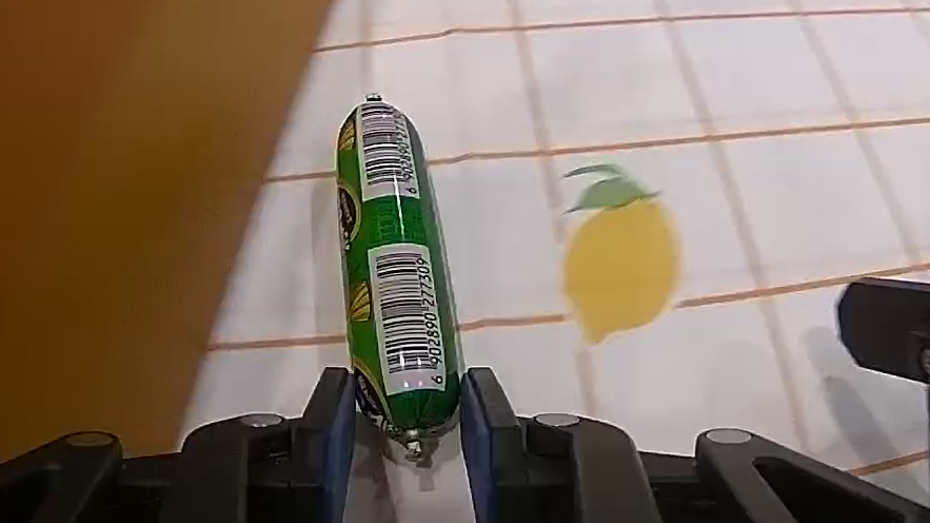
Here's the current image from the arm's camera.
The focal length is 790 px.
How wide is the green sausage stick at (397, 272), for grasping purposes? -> 2.1cm
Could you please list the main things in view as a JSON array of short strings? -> ["green wrapped sausage", "white checked cloth with a lemon print", "black gripper fingers", "orange-brown object at the left", "black object at the right edge"]
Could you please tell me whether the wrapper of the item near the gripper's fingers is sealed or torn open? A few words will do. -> Sealed at both ends
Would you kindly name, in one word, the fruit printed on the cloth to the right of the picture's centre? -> Lemon
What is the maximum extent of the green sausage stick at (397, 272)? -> 8.3cm
